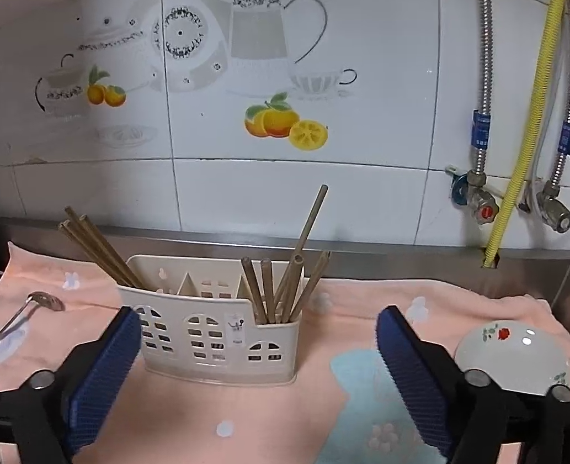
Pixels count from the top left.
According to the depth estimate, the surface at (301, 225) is 0.45 metres from the camera.
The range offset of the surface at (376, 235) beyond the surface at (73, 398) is 0.39 metres.
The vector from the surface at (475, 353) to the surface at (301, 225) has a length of 0.30 metres.
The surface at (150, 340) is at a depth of 0.35 metres.
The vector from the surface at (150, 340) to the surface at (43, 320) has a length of 0.23 metres.
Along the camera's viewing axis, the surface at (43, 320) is 0.42 metres out.
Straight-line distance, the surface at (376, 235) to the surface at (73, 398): 0.42 metres.
